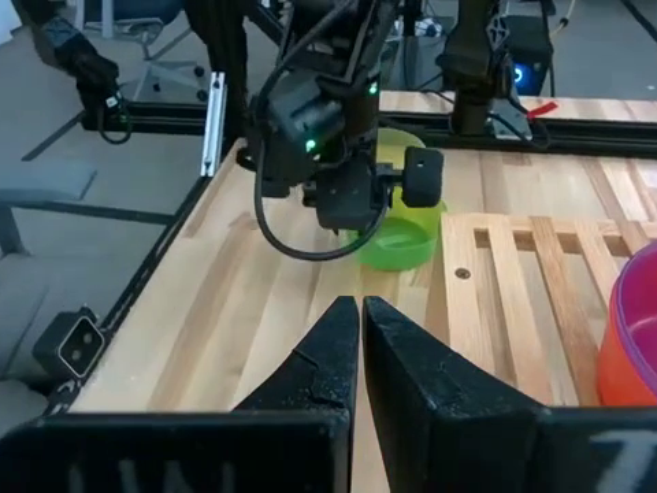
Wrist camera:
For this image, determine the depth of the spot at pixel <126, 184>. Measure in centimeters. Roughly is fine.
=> 220
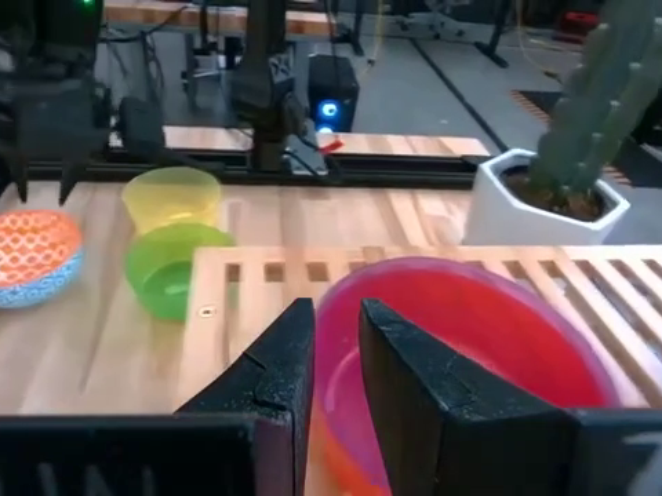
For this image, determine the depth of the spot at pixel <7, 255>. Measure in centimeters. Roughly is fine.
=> 47
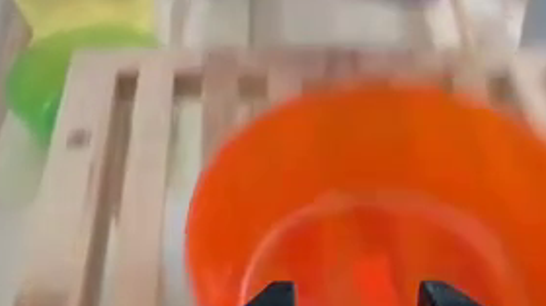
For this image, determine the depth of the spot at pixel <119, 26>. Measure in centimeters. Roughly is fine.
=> 51
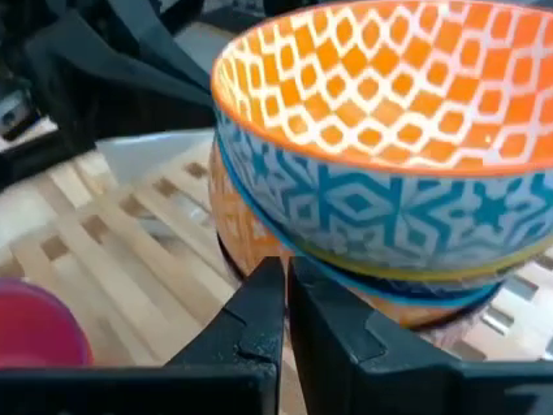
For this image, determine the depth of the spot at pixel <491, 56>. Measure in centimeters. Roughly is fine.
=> 16
